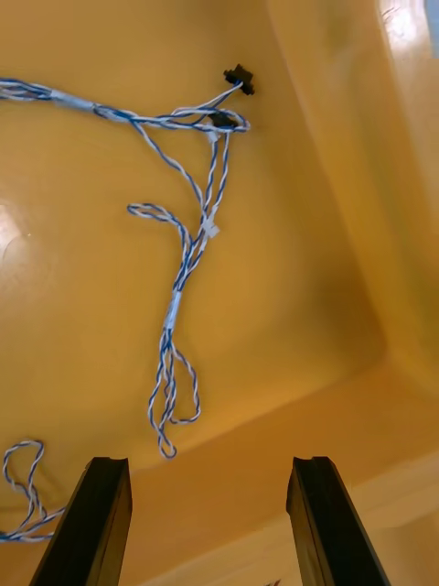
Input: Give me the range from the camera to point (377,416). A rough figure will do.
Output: 18 centimetres
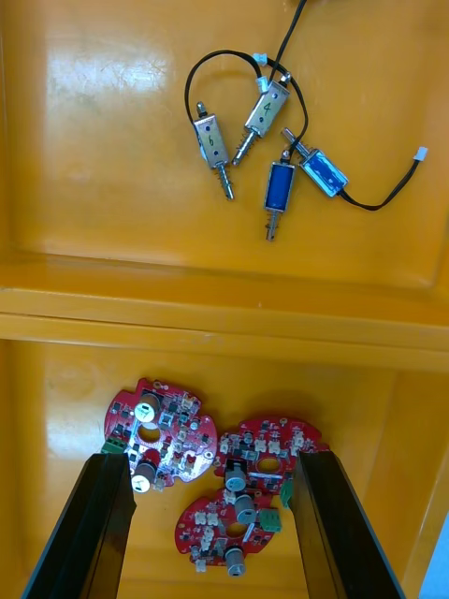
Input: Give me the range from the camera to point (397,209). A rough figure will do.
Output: 25 centimetres
